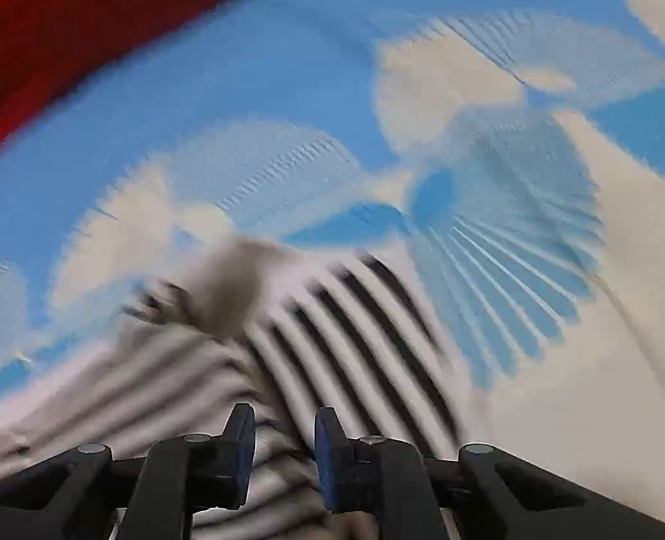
From the lens, the spot at pixel (425, 144) is about 13.0 inches away.
From where the picture was taken, the spot at pixel (522, 252) is about 10.2 inches away.
The real-world distance between the spot at pixel (425, 144) and the spot at pixel (374, 380) is approximately 7.0 inches.
The picture puts the spot at pixel (599, 217) at a depth of 10.1 inches.
